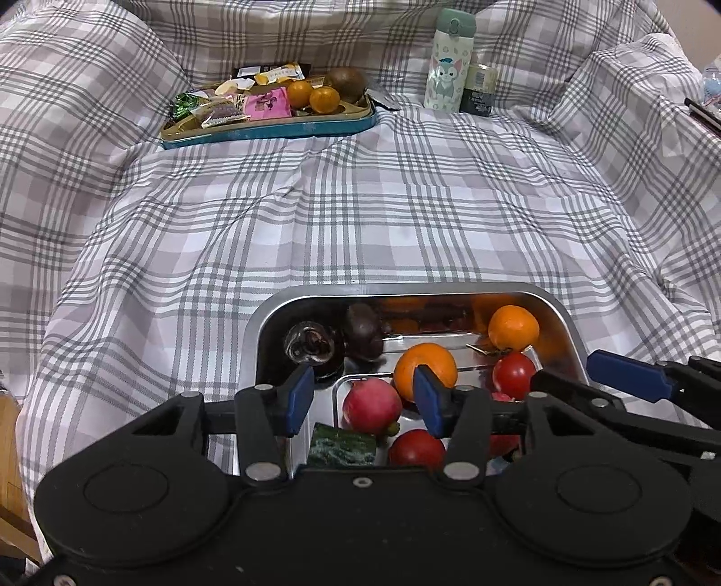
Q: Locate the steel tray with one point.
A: (564, 318)
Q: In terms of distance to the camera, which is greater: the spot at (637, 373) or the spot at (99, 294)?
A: the spot at (99, 294)
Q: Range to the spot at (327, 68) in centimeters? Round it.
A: about 50 cm
